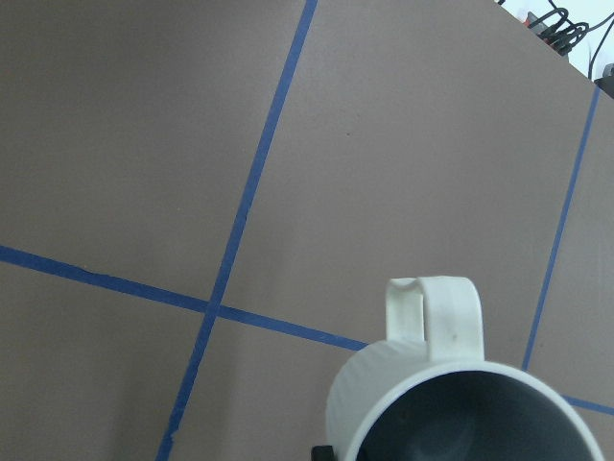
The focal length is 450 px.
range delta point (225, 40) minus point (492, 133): -13.8 cm.
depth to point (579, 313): 58.3 cm.
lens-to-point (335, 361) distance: 41.9 cm.
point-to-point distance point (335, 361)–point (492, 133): 30.5 cm.
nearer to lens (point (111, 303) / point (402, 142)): Point (111, 303).
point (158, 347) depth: 34.6 cm.
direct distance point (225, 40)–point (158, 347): 24.9 cm.
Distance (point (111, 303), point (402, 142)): 30.0 cm.
